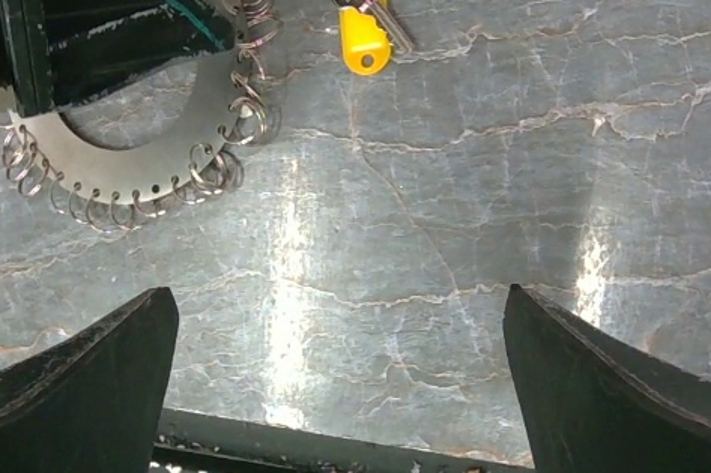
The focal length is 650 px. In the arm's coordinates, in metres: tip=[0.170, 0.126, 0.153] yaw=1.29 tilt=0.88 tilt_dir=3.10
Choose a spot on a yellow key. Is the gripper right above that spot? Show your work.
Yellow key: at (366, 42)
Where the gripper would land: (431, 255)
Error right in the image: about -0.028 m
Error up in the image: about 0.095 m
Image right, in the arm's axes = (cos(yaw), sin(yaw)) = (cos(1.29), sin(1.29)) = (0.277, 0.961)
Image up, in the arm's axes = (-sin(yaw), cos(yaw)) = (-0.961, 0.277)
Move = error right * image right + error up * image up = -0.028 * (0.277, 0.961) + 0.095 * (-0.961, 0.277) = (-0.099, -0.001) m
Target = tip + move = (0.170, 0.126) + (-0.099, -0.001) = (0.071, 0.125) m
Distance to move = sqrt((-0.099)^2 + (-0.001)^2) = 0.099 m
Lined up (within 0.02 m)? 0.099 >= 0.02, so no
